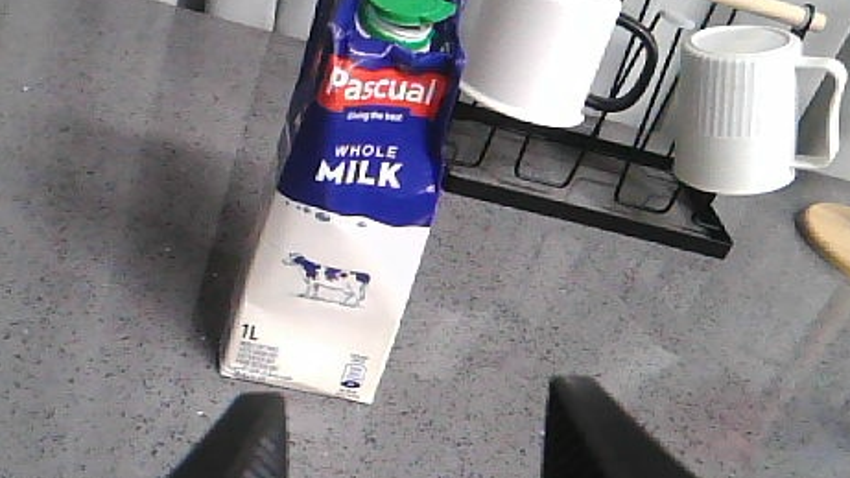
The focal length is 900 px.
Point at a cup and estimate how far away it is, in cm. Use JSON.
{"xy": [732, 115], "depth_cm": 60.1}
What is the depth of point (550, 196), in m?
0.673
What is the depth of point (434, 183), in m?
0.374
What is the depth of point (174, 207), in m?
0.516
